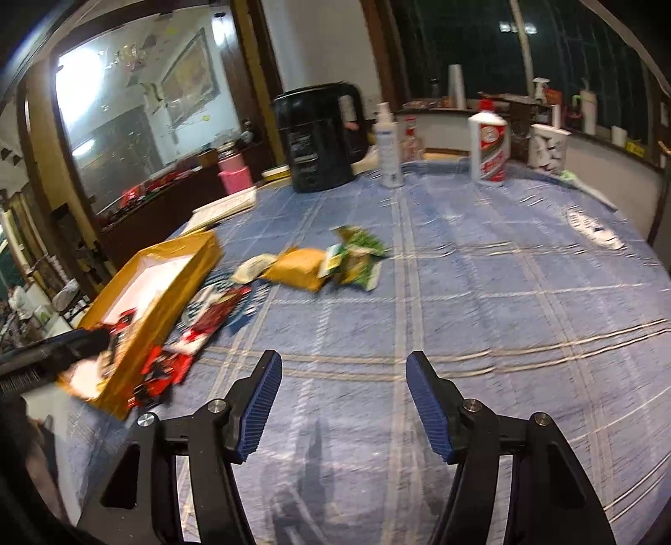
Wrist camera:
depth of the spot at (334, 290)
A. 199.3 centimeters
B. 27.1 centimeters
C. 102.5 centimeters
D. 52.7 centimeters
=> B
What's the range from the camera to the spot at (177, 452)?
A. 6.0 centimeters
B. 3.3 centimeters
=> A
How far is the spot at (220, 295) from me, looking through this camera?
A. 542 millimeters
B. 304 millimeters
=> B
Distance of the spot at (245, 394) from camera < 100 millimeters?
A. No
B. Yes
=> B
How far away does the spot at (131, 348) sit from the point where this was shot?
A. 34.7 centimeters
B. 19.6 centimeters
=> B
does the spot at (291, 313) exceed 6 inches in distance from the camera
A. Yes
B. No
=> A
